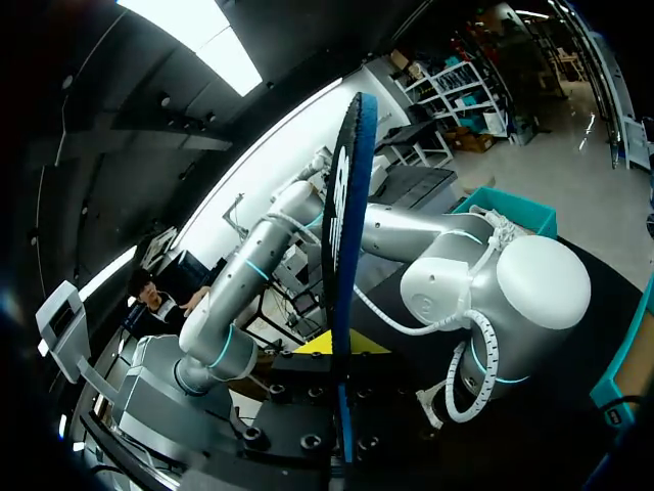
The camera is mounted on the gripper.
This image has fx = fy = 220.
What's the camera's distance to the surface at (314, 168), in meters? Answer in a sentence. The surface at (314, 168) appears at a camera distance of 1.542 m.
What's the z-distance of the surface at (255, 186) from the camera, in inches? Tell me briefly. The depth of the surface at (255, 186) is 171.7 in.
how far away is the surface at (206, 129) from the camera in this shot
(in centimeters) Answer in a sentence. Measured from the camera, the surface at (206, 129) is 276.4 cm away.
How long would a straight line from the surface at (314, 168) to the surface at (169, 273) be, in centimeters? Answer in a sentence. A straight line from the surface at (314, 168) to the surface at (169, 273) would be 198.5 cm long.
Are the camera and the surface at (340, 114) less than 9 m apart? Yes
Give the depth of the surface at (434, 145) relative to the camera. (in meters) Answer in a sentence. Relative to the camera, the surface at (434, 145) sits at a depth of 3.462 m.
